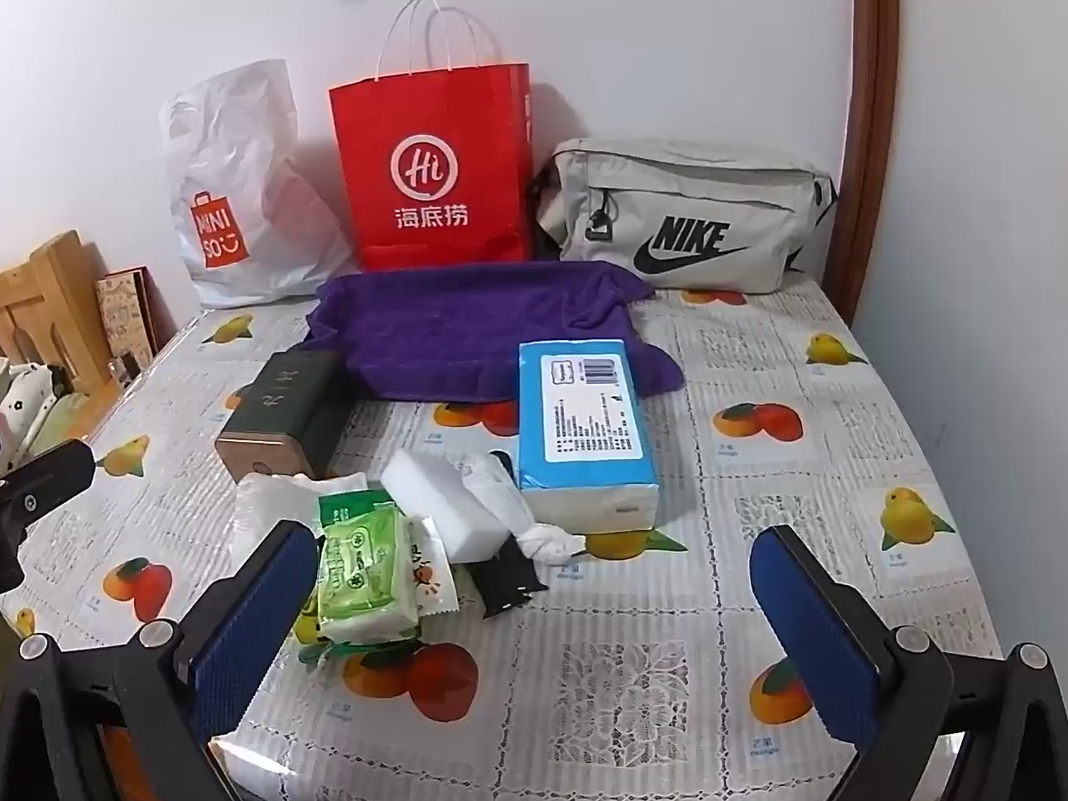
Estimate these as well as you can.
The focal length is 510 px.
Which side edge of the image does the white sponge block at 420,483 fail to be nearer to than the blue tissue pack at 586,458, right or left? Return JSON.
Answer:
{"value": "right"}
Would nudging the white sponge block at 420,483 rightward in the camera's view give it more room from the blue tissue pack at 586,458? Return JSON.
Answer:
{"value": "no"}
